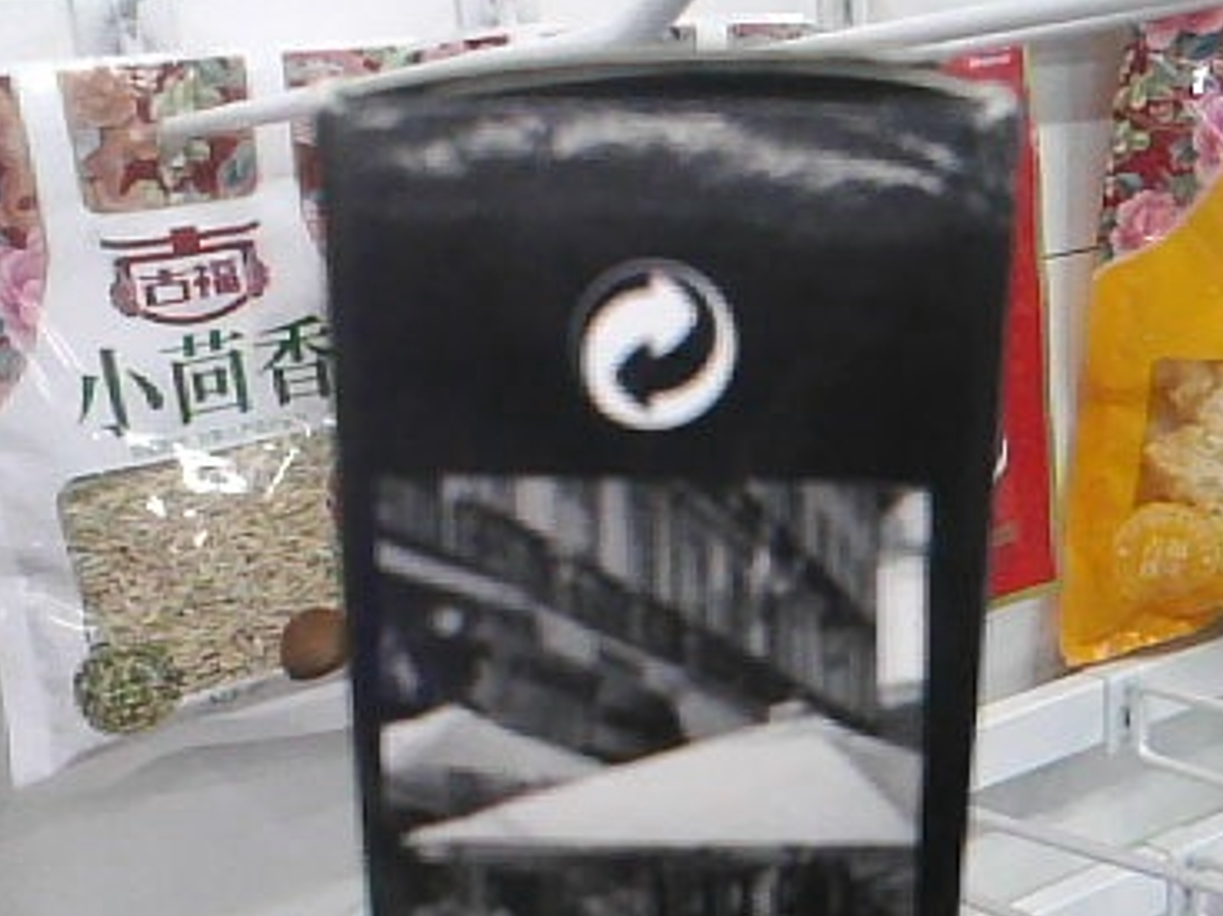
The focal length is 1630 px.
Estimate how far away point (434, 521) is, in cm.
7.7
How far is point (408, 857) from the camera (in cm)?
8.2
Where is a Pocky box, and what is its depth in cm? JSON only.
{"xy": [668, 314], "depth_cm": 7.4}
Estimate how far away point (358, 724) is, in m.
0.081
